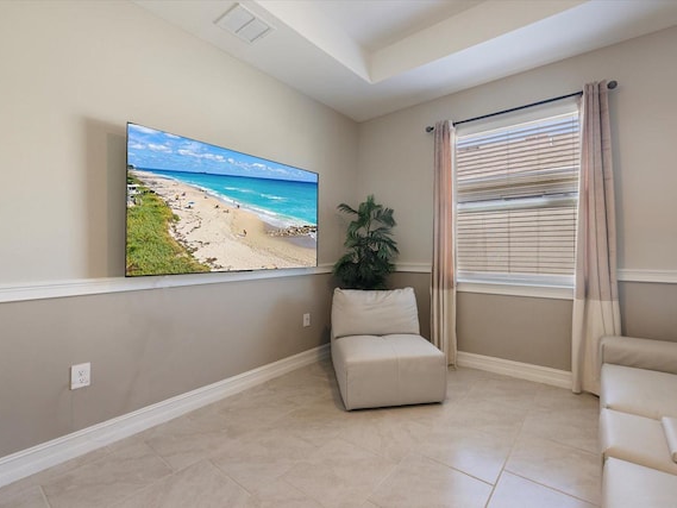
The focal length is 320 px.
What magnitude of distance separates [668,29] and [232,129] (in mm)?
3143

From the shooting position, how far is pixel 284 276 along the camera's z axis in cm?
288

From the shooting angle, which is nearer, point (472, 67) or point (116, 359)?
point (116, 359)

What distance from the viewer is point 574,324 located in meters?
2.32

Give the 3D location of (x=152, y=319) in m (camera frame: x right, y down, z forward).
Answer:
(-1.17, 0.42, 2.07)

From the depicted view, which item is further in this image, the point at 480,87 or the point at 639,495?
the point at 480,87

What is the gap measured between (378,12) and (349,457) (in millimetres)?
2974

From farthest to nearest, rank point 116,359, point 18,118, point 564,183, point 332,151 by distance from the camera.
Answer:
point 332,151, point 564,183, point 116,359, point 18,118

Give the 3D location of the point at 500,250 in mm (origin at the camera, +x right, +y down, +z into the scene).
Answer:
(1471, -32, 2793)

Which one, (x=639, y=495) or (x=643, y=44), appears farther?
(x=643, y=44)

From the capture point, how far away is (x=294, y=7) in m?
2.16

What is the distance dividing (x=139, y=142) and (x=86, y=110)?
0.99 ft

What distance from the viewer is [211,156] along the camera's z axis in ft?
7.18

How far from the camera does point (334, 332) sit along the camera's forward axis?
8.66 feet

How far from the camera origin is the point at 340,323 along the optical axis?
2613 mm

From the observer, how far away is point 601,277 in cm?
220

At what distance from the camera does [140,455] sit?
175 cm

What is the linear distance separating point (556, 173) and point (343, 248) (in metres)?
2.07

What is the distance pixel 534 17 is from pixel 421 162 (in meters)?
1.40

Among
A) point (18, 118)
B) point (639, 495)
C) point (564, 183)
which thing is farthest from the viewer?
point (564, 183)

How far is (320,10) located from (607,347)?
10.0 ft

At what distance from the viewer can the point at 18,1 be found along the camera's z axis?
1.60 m

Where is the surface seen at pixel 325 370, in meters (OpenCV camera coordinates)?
(-0.11, 1.07, 2.91)
